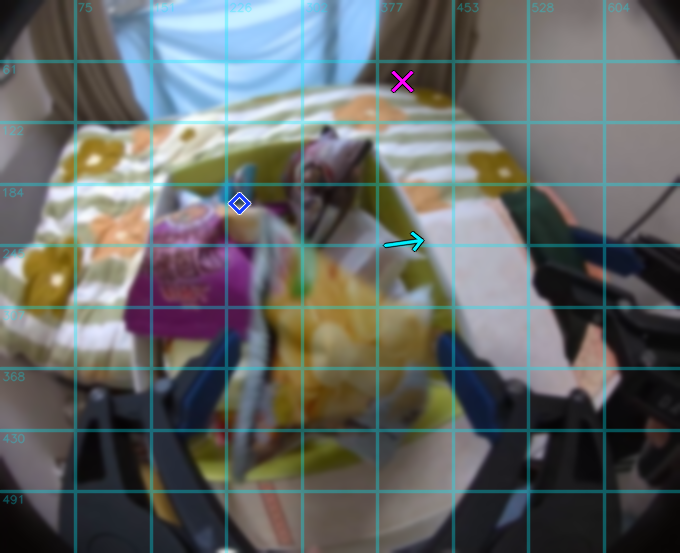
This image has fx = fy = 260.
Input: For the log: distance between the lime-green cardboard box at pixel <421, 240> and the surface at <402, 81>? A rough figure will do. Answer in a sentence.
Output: Between the lime-green cardboard box at pixel <421, 240> and the surface at <402, 81>, the distance is 1161 millimetres.
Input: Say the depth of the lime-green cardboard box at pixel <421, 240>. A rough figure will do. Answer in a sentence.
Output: From the viewpoint of this photo, the lime-green cardboard box at pixel <421, 240> is 188 millimetres away.
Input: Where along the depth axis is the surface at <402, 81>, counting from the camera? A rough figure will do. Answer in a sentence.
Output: The distance between the lens and the surface at <402, 81> is 978 millimetres.
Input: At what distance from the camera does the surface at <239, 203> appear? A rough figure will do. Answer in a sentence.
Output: Looking through the camera, the surface at <239, 203> is about 196 millimetres away.
